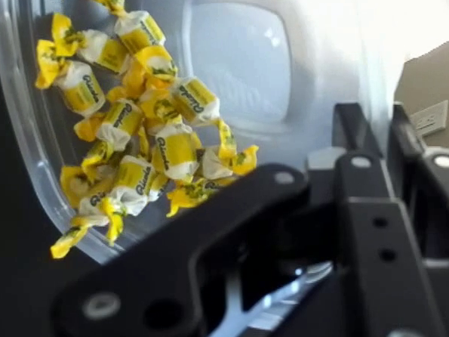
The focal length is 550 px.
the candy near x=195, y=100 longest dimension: 2 cm
